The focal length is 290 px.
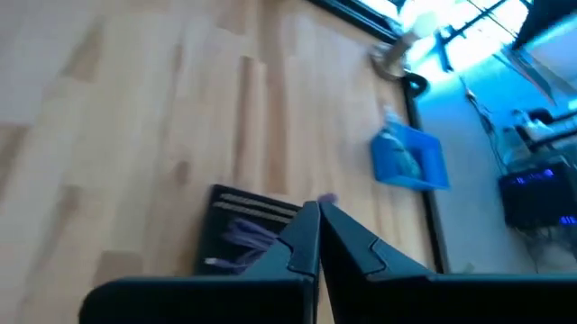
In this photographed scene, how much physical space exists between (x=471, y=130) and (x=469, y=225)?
106.5cm

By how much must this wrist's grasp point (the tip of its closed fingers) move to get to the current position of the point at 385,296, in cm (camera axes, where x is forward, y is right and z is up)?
(-6.0, 0.5, -0.4)

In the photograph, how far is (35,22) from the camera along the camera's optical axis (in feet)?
1.109

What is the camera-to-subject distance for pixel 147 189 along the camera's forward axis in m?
0.340

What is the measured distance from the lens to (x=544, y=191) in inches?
96.61

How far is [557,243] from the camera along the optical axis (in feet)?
8.192

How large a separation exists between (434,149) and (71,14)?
0.644 m

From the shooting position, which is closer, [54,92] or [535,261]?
[54,92]

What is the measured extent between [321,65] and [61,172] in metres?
0.462

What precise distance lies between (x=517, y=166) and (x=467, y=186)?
35.95 inches

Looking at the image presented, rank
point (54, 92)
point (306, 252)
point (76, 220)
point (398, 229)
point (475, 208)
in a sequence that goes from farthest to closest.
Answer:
point (475, 208) > point (398, 229) > point (54, 92) > point (76, 220) > point (306, 252)

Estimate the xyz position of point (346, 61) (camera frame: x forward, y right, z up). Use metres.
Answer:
(0.637, 0.115, 0.221)

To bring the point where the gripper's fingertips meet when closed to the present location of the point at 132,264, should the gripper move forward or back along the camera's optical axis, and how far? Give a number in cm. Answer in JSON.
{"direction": "forward", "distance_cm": 19.9}

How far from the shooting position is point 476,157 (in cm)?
269.4

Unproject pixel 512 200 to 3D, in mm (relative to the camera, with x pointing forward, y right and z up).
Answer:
(2624, 1983, -345)

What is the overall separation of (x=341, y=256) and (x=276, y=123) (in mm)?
414

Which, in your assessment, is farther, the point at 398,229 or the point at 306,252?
the point at 398,229

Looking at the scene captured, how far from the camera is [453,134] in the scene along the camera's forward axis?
2640 mm

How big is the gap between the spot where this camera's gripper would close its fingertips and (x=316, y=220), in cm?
2.3

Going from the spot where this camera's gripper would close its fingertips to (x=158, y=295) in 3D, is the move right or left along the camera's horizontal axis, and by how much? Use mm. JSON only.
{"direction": "left", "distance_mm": 27}

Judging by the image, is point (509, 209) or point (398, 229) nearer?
point (398, 229)

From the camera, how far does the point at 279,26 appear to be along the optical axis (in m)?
0.561

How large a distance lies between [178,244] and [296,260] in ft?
1.035

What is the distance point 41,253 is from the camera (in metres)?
0.273

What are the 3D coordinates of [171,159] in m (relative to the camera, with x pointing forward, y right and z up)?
(0.367, -0.155, 0.003)

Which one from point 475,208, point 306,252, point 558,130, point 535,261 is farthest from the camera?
point 558,130

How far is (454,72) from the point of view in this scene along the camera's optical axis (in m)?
3.116
